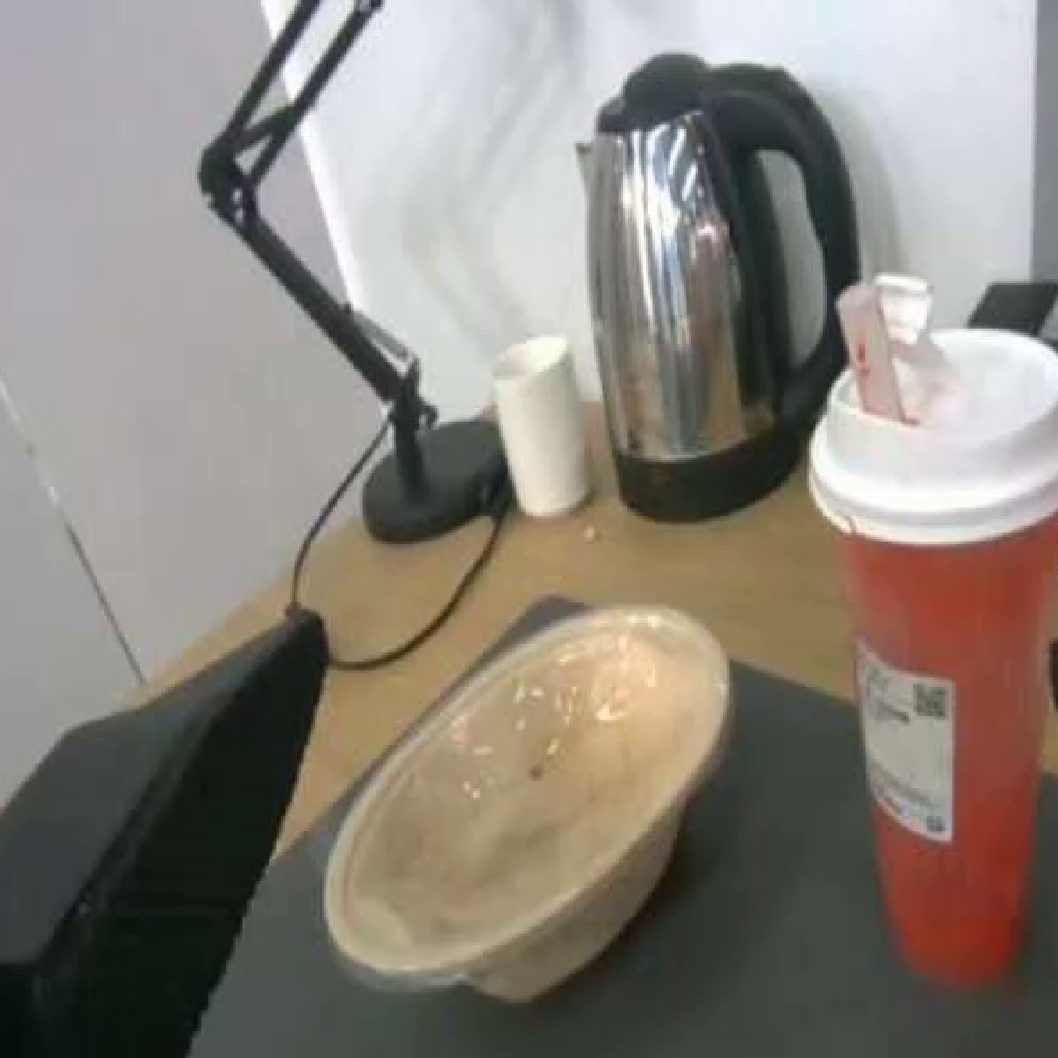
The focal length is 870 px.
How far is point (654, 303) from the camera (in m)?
0.624
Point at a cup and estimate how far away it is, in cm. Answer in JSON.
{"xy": [949, 503], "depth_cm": 25.6}
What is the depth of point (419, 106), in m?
0.908
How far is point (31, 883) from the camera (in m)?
0.077
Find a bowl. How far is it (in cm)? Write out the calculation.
Position in the image: (507, 838)
Endpoints: (441, 709), (639, 906)
Size in the image = sqrt((639 - 441)^2 + (906 - 709)^2) = 279 px
Actual size: about 13.4 cm
Depth = focal length * actual size / size in the image = 870 * 13.4 / 279 = 41.8 cm
